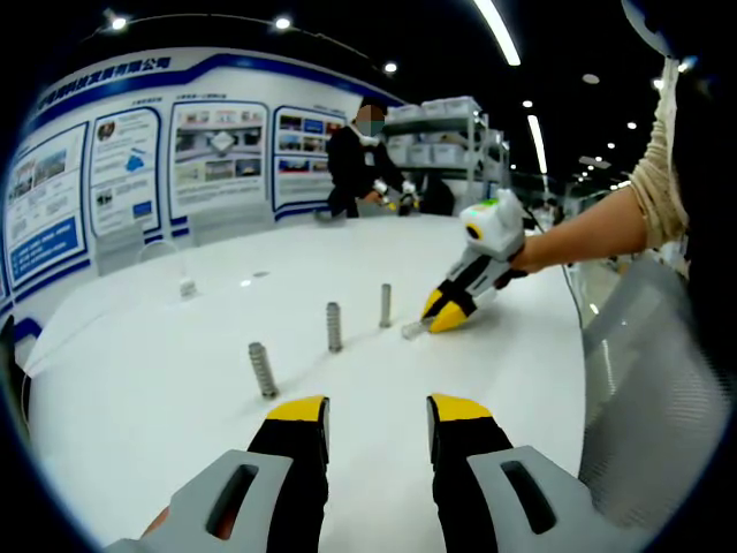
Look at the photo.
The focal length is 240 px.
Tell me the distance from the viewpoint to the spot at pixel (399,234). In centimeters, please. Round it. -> 97
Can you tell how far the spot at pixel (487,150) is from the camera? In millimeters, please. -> 2565
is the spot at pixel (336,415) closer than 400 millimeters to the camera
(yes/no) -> yes
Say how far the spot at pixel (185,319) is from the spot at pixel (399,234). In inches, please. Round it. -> 32
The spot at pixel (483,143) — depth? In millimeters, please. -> 2419
